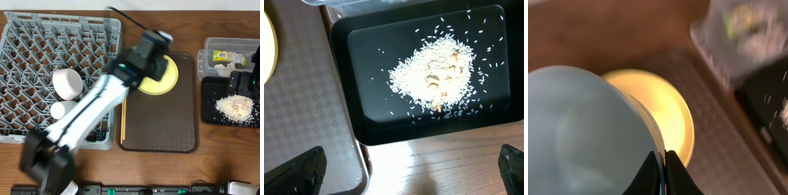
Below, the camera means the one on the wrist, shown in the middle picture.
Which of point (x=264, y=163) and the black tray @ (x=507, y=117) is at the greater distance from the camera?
That's point (x=264, y=163).
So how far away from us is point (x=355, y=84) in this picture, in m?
Roughly 0.294 metres from the viewpoint.
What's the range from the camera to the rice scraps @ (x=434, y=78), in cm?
27.6 centimetres.
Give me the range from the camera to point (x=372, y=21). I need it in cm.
Depth: 26.5 centimetres.
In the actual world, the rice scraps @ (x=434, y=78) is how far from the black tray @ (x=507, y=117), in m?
The distance is about 0.136 metres.
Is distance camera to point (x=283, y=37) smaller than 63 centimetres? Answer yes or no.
Yes.
